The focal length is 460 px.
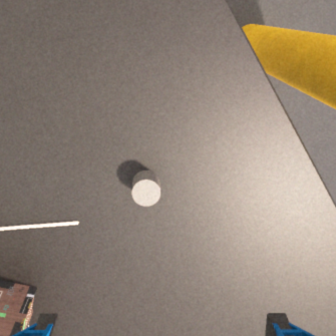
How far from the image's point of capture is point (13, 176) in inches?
17.27

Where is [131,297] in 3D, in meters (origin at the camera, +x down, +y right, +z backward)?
(0.138, -0.038, -0.489)

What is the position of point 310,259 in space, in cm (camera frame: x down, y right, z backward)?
(9.6, 14.9, -48.4)

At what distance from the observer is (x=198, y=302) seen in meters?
0.49

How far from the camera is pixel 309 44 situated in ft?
2.16

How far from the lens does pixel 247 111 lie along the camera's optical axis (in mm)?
430

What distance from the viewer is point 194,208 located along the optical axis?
0.46m

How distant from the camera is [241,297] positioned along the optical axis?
19.51 inches

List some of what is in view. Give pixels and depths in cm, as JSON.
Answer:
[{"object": "cylinder", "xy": [145, 187], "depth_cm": 42.1}]

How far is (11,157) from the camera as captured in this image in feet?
1.42

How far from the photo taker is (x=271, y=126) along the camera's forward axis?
1.429 feet
